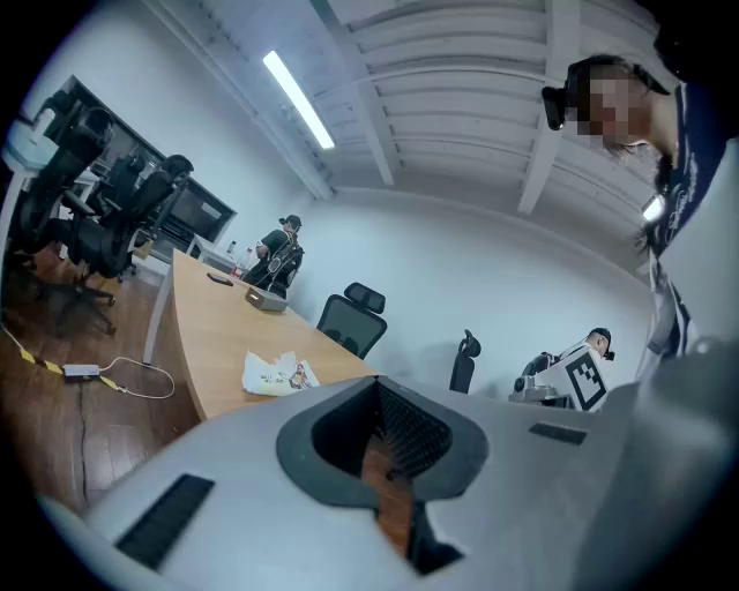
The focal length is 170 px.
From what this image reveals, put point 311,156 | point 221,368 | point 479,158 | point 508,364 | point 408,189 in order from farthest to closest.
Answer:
1. point 311,156
2. point 408,189
3. point 479,158
4. point 508,364
5. point 221,368

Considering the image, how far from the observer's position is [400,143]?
1.796 m

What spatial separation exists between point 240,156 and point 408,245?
2.709 m

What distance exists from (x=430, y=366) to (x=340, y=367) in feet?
3.783

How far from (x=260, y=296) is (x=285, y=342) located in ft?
1.108

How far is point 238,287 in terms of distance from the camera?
863mm

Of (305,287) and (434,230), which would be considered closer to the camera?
(434,230)

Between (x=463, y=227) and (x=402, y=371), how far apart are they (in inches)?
66.63

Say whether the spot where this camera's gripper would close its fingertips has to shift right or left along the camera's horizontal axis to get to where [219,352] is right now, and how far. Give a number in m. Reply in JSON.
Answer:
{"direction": "left", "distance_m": 0.335}

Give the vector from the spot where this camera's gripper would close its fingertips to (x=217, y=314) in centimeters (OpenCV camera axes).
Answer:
(-48.8, 1.2, 32.8)

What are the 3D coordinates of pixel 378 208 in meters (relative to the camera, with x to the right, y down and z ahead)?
(0.084, -1.193, 2.293)

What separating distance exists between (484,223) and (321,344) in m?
2.084

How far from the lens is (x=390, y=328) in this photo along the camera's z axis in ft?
5.705

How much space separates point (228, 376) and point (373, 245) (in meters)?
2.033

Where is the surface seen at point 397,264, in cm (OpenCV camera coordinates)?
(28.8, -32.3, 193.0)

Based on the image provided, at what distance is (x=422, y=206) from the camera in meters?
2.065

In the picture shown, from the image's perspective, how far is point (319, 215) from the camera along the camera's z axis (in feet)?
8.723

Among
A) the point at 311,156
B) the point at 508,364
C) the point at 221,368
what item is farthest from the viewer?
the point at 311,156

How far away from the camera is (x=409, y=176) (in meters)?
2.166

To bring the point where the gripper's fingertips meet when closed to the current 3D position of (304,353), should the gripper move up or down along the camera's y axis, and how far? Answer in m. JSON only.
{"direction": "down", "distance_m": 0.162}

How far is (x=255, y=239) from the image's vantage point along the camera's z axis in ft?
8.353

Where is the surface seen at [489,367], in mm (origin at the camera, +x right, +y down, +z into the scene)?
(1050, 668, 1331)

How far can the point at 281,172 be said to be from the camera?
2.367 meters

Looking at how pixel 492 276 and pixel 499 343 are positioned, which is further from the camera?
pixel 492 276

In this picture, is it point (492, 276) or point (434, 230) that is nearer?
point (492, 276)

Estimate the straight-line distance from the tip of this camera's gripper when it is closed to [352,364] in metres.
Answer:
0.721

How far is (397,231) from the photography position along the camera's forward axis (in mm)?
2067
